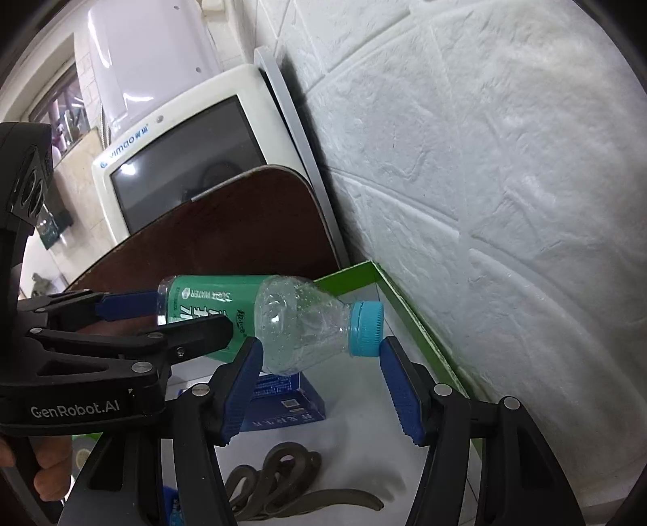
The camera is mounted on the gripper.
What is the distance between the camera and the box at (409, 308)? 14.3 centimetres.
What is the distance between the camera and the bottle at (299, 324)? 11.5 centimetres.
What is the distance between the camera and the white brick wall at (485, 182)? 5.2 centimetres.
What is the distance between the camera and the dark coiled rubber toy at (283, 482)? 10.7 centimetres.
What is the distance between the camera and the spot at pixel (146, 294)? 13.6 centimetres.
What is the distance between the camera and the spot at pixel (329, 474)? 12.7 centimetres.
